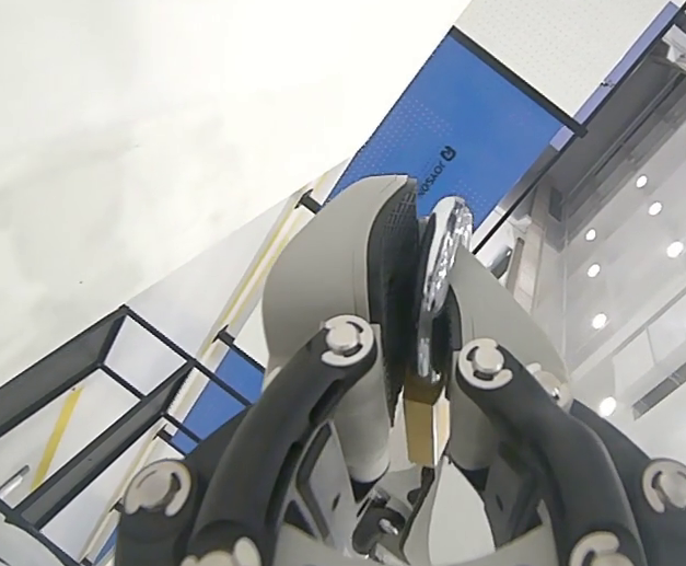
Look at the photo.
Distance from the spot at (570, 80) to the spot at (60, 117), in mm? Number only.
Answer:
3109
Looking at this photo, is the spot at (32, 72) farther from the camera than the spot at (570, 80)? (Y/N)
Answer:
N
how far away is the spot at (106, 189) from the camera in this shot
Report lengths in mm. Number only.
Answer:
237
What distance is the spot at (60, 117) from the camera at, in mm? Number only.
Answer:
172
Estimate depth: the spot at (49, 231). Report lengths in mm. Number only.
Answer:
227
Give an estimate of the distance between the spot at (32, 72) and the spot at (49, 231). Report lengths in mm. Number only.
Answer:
94
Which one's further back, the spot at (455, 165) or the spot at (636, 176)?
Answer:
spot at (636, 176)
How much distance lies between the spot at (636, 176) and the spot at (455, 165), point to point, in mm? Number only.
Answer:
9669
